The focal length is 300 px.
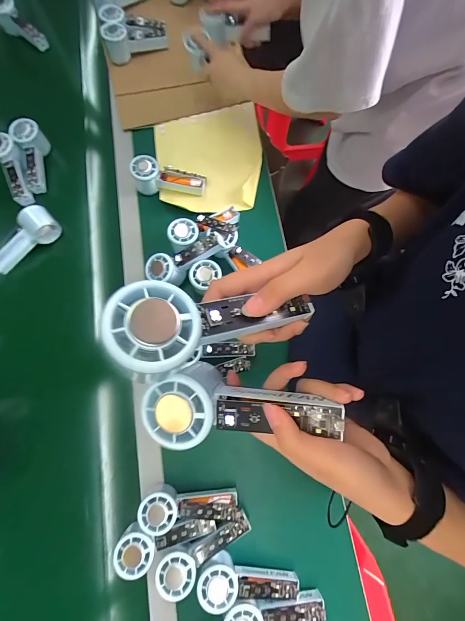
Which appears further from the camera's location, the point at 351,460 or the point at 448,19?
the point at 448,19

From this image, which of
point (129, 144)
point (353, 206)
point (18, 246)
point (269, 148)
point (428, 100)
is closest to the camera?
point (428, 100)

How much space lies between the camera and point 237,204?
64.6 centimetres

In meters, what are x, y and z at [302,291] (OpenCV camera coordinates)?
(0.051, -0.014, 0.217)

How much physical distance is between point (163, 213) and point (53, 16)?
932mm

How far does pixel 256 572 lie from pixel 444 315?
478mm

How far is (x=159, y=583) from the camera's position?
428 mm

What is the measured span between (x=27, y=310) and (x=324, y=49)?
0.735 meters

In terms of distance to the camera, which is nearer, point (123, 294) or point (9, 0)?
point (123, 294)

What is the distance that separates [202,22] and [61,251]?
0.574 meters

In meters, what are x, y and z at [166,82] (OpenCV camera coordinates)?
(-0.157, -0.548, 0.729)

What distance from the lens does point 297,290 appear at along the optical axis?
0.216 meters

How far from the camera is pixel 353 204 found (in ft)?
2.798

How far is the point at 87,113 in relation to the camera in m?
0.731

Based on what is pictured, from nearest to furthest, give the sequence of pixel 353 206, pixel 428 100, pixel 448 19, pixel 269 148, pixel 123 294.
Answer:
1. pixel 123 294
2. pixel 448 19
3. pixel 428 100
4. pixel 353 206
5. pixel 269 148

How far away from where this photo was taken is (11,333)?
0.667 meters

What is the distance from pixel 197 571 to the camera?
44.0 cm

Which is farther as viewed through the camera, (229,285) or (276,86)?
(276,86)

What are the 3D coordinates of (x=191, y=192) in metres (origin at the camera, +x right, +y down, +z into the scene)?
(-0.087, -0.252, 0.643)

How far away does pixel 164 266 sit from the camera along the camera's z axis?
55.2 cm

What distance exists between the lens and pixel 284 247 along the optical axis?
644mm

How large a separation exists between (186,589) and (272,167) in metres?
1.083

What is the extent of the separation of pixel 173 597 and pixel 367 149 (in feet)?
2.744
